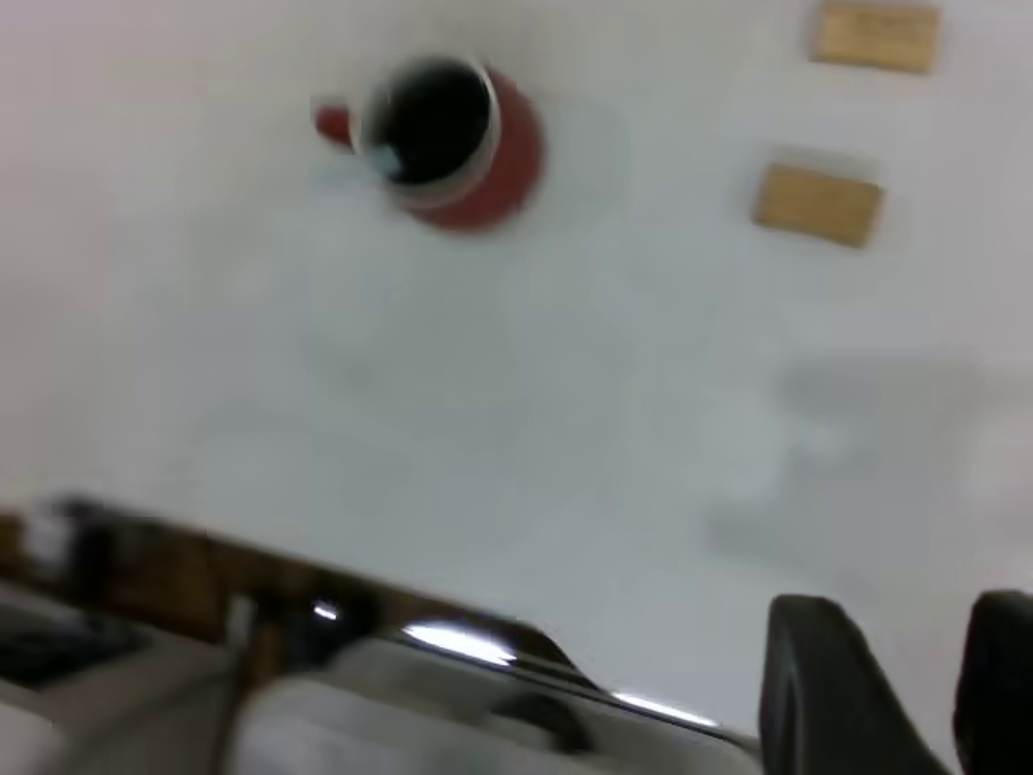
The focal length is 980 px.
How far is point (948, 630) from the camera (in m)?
0.521
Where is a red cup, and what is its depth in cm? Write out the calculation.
Location: (489, 186)
Edge pixels: (386, 80), (522, 205)
Size in the image = √((522 - 386)² + (205 - 80)²) = 185 px
Physical size ≈ 10.8 cm
Depth = focal length × physical size / size in the image = 980 × 10.8 / 185 = 57.2 cm
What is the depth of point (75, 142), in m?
0.675
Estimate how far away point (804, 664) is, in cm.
10.3
